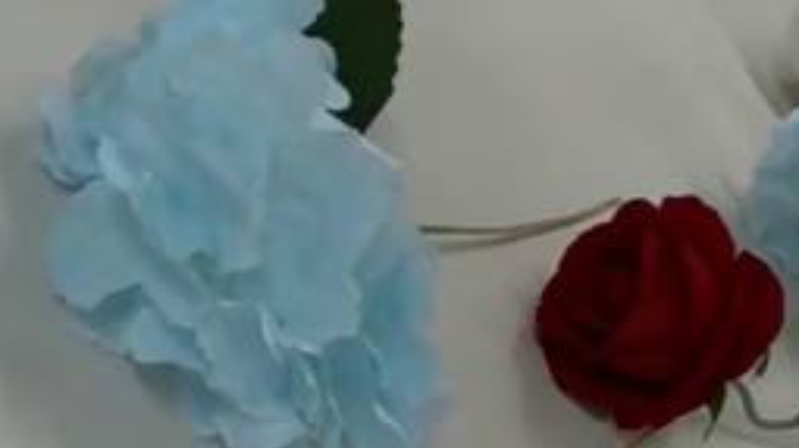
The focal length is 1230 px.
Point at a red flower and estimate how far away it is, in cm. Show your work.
Position in the image: (653, 302)
Edges: (568, 395), (732, 240)
Span in pixels = sqrt((732 - 568)^2 + (395 - 240)^2) = 226 px
Actual span ≈ 8.6 cm
Depth = focal length * actual span / span in pixels = 1230 * 8.6 / 226 = 46.8 cm
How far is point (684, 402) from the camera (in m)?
0.462
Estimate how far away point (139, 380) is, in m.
0.360
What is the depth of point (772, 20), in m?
0.793
